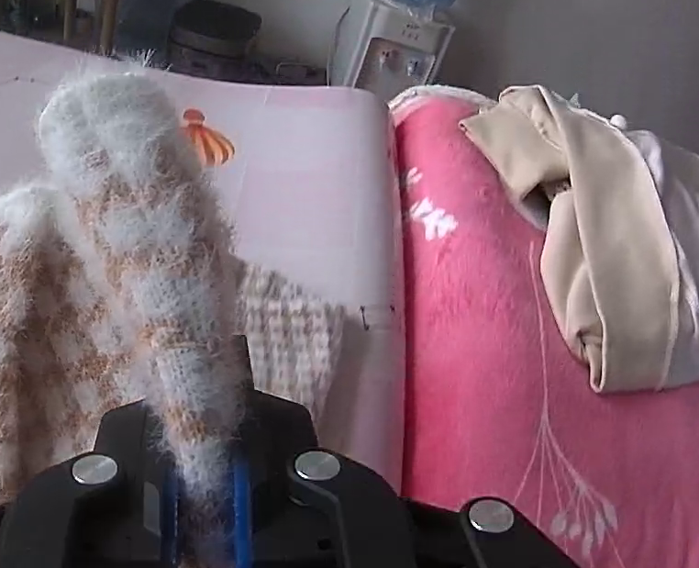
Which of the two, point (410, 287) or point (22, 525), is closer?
point (22, 525)

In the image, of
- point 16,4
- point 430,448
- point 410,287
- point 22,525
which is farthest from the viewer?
point 16,4

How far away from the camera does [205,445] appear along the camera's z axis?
0.09m

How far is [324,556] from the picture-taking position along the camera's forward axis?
0.07 meters

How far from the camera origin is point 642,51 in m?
1.61

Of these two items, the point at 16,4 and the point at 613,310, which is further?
the point at 16,4

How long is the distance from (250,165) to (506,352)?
0.817 feet

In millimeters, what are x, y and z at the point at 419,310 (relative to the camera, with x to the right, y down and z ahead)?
(48, 18, 381)

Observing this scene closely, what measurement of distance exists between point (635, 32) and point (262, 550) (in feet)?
6.46

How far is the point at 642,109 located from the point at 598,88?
0.695ft

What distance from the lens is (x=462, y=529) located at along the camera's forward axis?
75mm

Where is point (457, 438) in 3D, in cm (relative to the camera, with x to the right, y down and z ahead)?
(6.4, 8.7, 31.2)

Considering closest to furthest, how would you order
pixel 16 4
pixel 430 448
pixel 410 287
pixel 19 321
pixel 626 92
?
pixel 19 321 → pixel 430 448 → pixel 410 287 → pixel 16 4 → pixel 626 92

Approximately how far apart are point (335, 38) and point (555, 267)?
1396 mm

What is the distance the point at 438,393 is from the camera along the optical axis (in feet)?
1.10

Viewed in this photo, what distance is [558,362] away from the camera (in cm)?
36.9

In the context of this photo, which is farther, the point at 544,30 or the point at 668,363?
the point at 544,30

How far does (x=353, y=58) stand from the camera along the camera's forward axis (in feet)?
4.72

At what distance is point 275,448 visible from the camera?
0.294 feet

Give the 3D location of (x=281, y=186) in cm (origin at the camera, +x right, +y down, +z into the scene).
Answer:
(-5.3, -7.6, 43.6)

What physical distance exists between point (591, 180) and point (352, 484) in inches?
16.94

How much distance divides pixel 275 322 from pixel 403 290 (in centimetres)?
11.7

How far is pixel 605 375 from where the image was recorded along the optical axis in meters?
0.35
